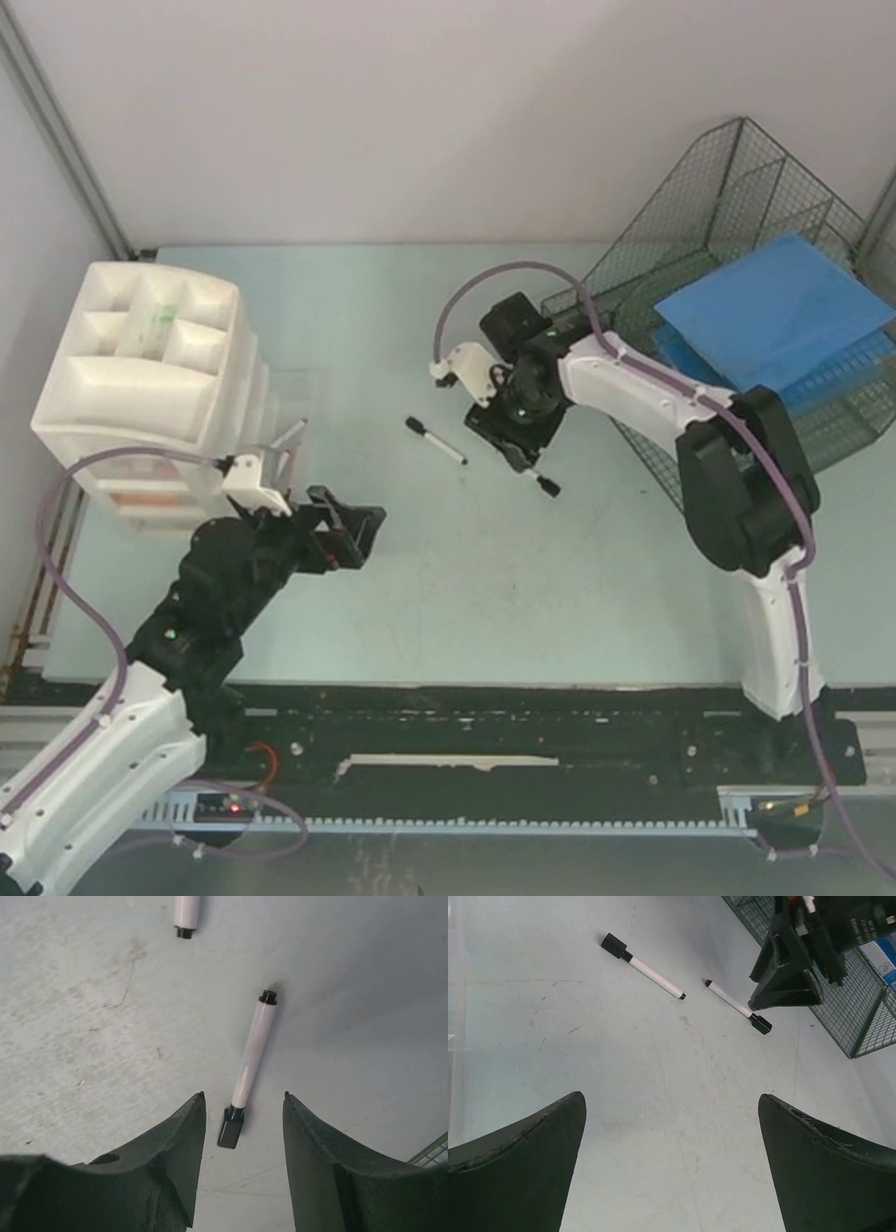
Q: Of the point at (232,1131) and the point at (268,942), which is a longer way from the camera?
A: point at (232,1131)
Q: Which is more close to camera, the point at (11,926) or the point at (12,1104)?
A: point at (11,926)
Q: How far does the point at (12,1104) sit from the black-capped white marker seen at (254,1053), in m? Roughly is fine.
A: 0.16
